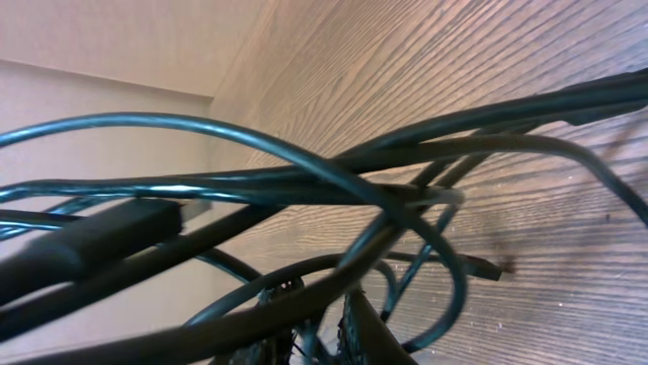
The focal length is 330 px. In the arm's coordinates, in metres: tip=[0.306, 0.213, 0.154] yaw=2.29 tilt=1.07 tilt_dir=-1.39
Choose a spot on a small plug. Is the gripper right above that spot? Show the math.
Small plug: pixel (490, 269)
Where the gripper would land: (571, 250)
Error right in the picture ~ -0.044 m
Error up in the picture ~ -0.019 m
Picture right, in the arm's axes = (cos(yaw), sin(yaw)) = (cos(2.29), sin(2.29)) = (-0.659, 0.752)
Picture up, in the arm's axes = (-sin(yaw), cos(yaw)) = (-0.752, -0.659)
Move = error right * picture right + error up * picture up = -0.044 * (-0.659, 0.752) + (-0.019) * (-0.752, -0.659) = (0.043, -0.021) m
New position = tip + move = (0.306, 0.213) + (0.043, -0.021) = (0.349, 0.192) m
Distance to move = sqrt(0.043**2 + (-0.021)**2) = 0.048 m
Lined up (within 0.02 m)? 0.048 >= 0.02, so no
